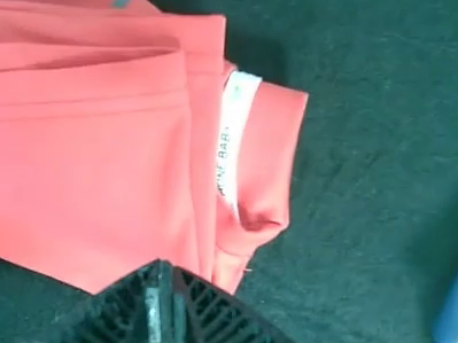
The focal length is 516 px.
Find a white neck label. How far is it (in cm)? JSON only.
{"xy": [230, 140], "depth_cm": 17.7}
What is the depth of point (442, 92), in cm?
20.8
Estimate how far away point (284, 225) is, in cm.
18.8
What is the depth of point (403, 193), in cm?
21.8
